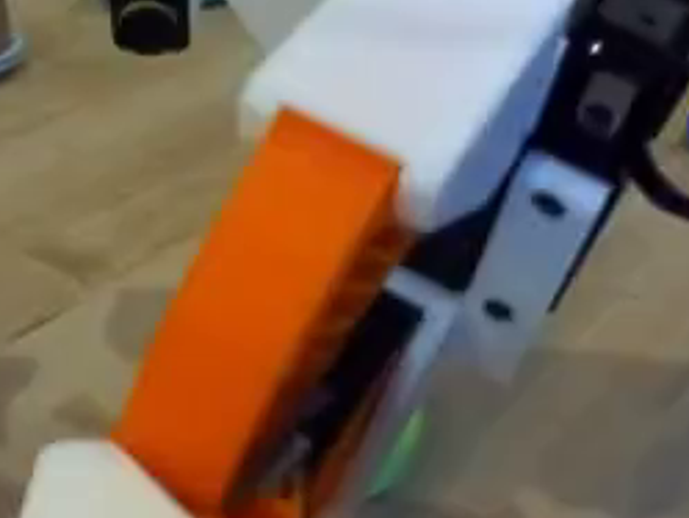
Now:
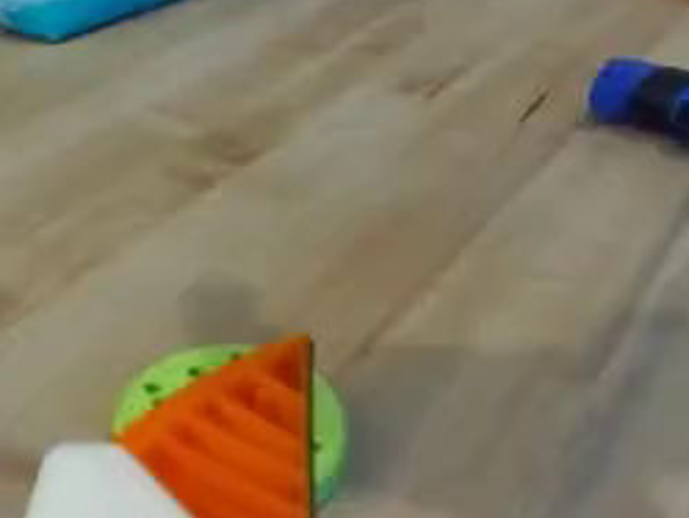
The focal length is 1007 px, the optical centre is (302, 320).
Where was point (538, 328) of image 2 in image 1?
[619, 347]
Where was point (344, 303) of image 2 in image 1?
hidden
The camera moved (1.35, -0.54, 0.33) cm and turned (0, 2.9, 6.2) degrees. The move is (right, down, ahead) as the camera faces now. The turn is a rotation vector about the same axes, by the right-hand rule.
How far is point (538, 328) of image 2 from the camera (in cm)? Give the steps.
In image 1: (619, 347)
Lens distortion: small
Without the rotation = (619, 347) rotated by (0, -2.9, -6.2) degrees = (565, 315)
Disparity in x = 565 − 538 = 27 px
Pixels from centre = 565 − 302 = 263 px
Depth = (focal length × move right − pixels from centre × move ahead) / disparity = (1007 × 1.35 − 263 × 0.33) / 27 = (1359.45 − 86.79) / 27 = 1272.66 / 27 = 47.1 cm
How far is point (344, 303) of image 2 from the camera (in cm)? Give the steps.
In image 1: hidden, so can't triangulate
Depth ≈ 47.3 cm
